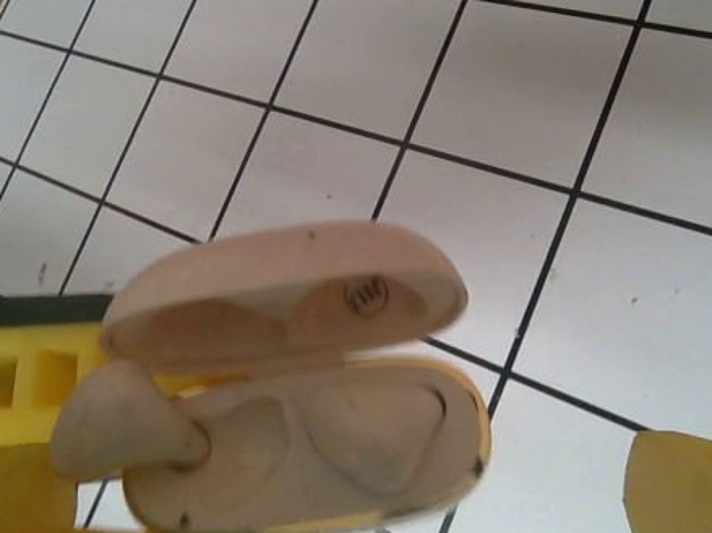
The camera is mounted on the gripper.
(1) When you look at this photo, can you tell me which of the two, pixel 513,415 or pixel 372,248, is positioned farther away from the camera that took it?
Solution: pixel 513,415
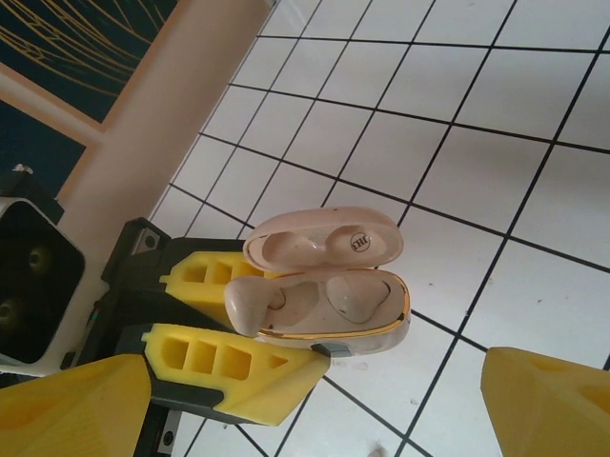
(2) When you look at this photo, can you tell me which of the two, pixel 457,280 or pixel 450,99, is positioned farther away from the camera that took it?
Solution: pixel 450,99
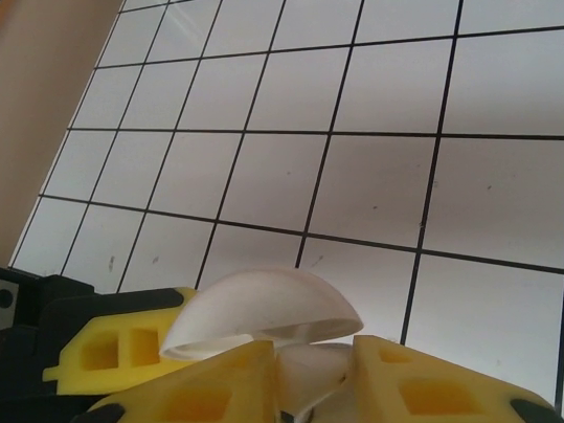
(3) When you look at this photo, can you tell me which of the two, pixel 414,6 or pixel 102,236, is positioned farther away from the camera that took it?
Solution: pixel 102,236
